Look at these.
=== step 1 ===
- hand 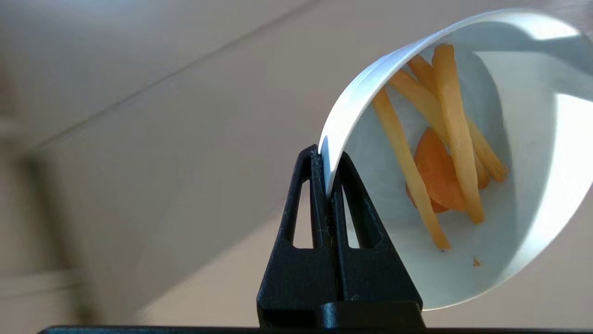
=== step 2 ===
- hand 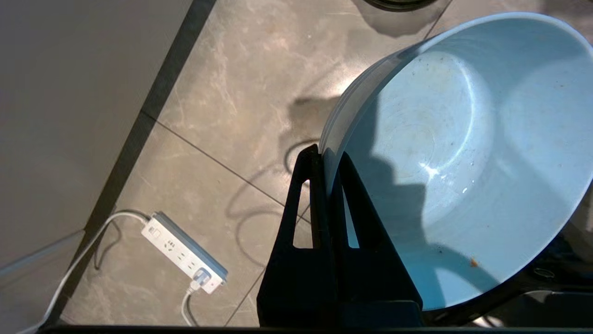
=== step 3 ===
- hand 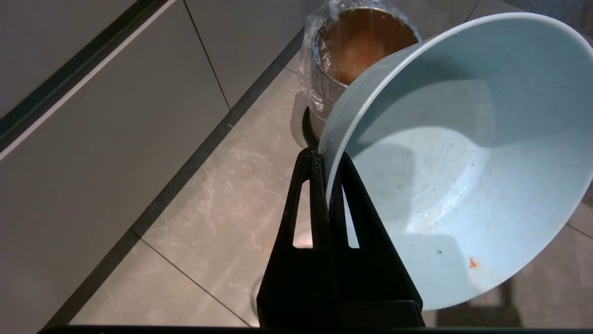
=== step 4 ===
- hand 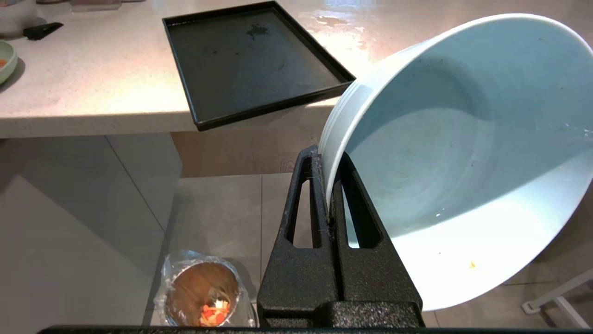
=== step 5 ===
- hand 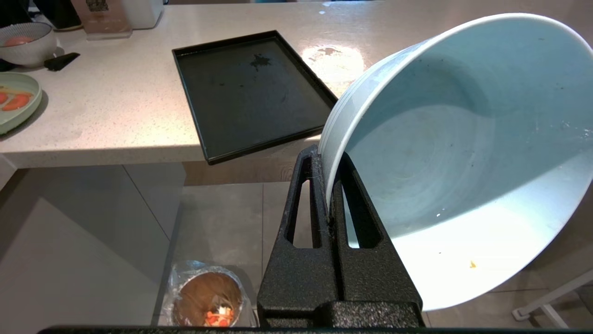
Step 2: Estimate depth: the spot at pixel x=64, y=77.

The depth is 36.2 cm.

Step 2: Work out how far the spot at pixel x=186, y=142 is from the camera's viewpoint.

About 66.1 cm from the camera.

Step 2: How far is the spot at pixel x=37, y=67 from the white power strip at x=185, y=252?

Around 48.1 cm.

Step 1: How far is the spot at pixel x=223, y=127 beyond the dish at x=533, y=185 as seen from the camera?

19.6 cm, approximately.

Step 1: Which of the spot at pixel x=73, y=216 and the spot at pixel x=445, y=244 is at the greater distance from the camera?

Looks like the spot at pixel x=73, y=216.

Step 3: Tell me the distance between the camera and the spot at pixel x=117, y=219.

I'd estimate 58.6 cm.

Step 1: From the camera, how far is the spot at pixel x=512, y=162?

18.5 cm.

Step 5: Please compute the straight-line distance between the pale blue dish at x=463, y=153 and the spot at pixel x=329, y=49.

My estimate is 56.5 cm.

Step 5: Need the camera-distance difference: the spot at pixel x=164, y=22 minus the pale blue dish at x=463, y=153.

It's 58.5 cm deeper.

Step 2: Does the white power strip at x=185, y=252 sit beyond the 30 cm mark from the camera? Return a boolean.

true

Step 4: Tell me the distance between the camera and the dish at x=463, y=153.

It's about 20.2 cm away.

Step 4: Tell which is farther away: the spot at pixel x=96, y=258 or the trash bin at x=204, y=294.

The farther one is the trash bin at x=204, y=294.

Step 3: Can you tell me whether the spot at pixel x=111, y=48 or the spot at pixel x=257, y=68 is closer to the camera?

That's the spot at pixel x=111, y=48.

